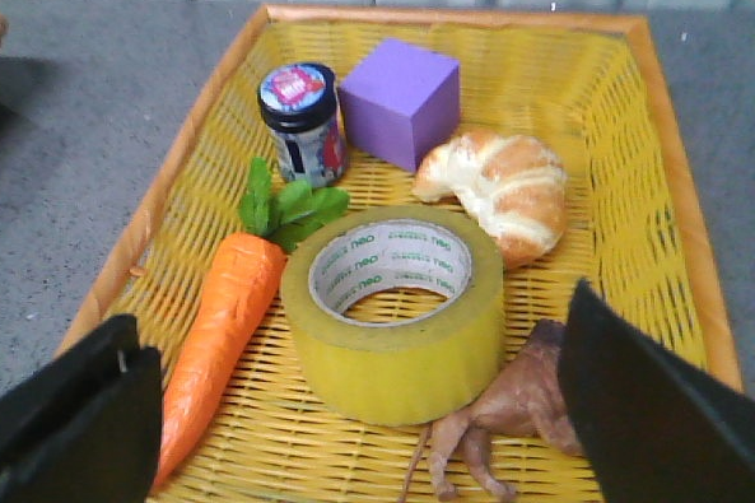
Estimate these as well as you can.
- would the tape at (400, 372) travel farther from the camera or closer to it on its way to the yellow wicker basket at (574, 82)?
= farther
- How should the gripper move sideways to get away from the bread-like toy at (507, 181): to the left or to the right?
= left
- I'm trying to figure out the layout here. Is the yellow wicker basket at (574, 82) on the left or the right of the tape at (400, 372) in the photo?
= right
